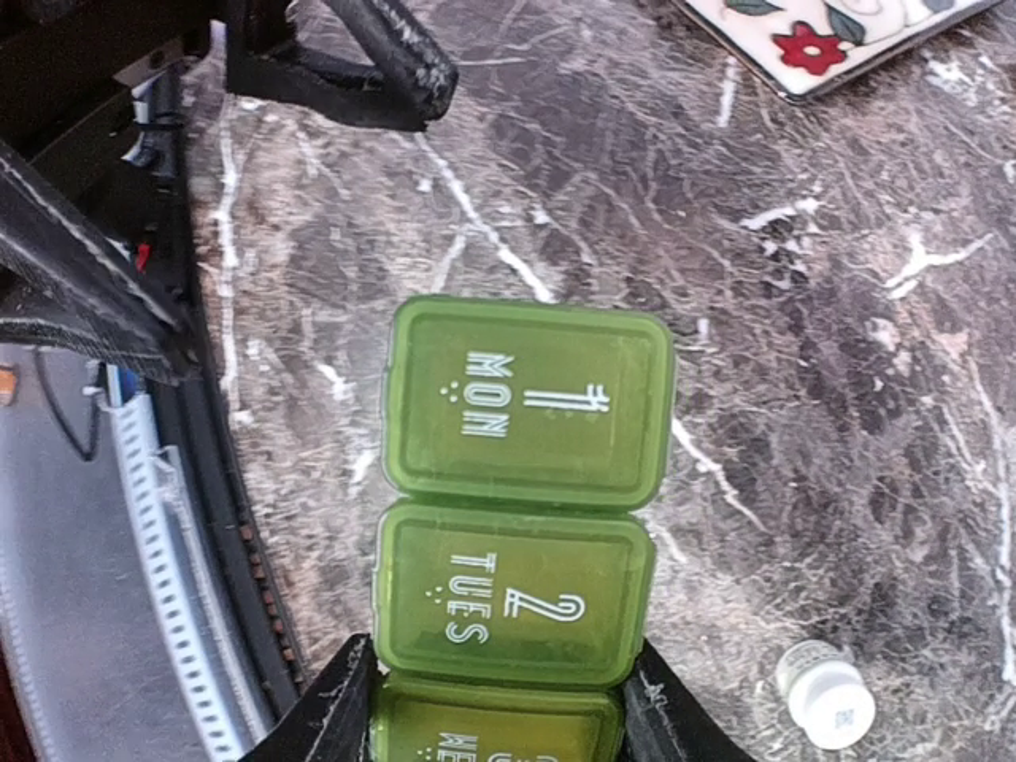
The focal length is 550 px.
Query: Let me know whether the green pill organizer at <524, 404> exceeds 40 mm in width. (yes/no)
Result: No.
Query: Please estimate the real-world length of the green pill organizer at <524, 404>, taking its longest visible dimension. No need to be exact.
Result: About 39 mm.
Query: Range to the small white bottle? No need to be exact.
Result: About 137 mm.
